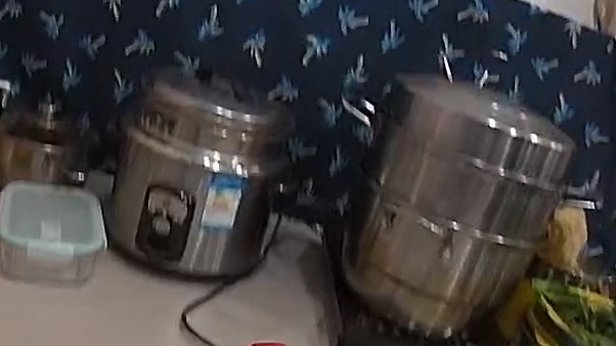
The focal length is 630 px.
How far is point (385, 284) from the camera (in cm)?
84.0
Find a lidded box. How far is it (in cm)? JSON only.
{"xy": [49, 229], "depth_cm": 78.8}
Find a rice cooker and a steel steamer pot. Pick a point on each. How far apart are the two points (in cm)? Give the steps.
Rice cooker: at (198, 188), depth ≈ 83.4 cm
Steel steamer pot: at (458, 214), depth ≈ 77.0 cm
Difference across the image ≈ 33.6 cm
Depth difference = 83.4 - 77.0 = 6.4 cm
Total distance = √(difference across the image² + depth difference²) = √(33.6² + 6.4²) = 34.2 cm
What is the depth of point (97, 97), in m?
1.112
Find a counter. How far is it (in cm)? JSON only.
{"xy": [105, 332], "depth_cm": 73.7}
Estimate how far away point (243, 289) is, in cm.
93.5
